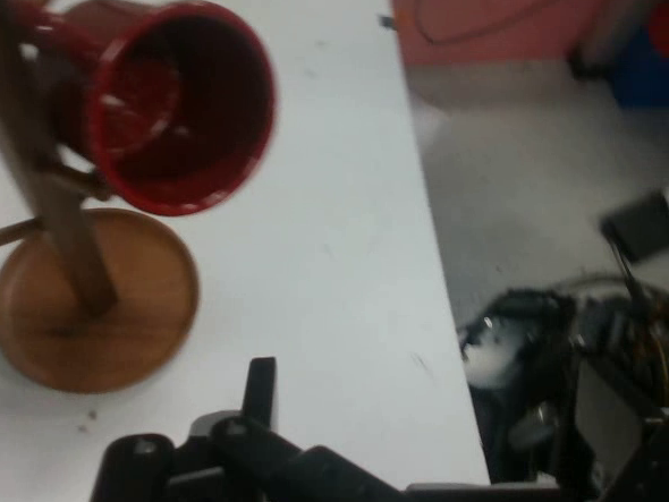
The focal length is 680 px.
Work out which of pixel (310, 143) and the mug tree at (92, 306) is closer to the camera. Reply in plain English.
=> Looks like the mug tree at (92, 306).
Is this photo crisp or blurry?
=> The photo is somewhat blurry, especially in the background.
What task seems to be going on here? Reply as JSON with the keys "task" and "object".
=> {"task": "hanging a mug on a mug tree or taking it off", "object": "red mug"}
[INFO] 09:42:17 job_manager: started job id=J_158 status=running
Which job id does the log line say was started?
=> J_158
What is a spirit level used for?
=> A spirit level is used to check whether a surface is perfectly horizontal or vertical.
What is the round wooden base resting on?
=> A white tabletop
